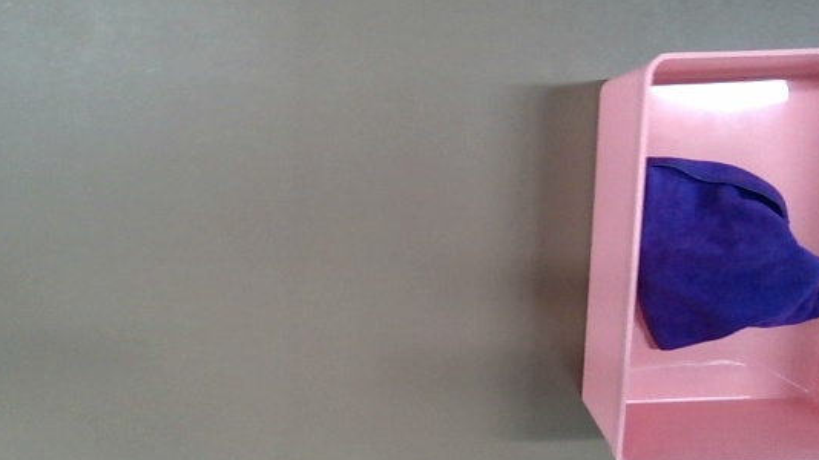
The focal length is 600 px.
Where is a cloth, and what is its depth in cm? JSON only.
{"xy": [726, 269], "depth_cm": 48.7}
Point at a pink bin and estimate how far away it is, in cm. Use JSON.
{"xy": [740, 399], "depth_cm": 56.6}
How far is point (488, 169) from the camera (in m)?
0.52
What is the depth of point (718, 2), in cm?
48.5
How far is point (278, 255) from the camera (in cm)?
53.5
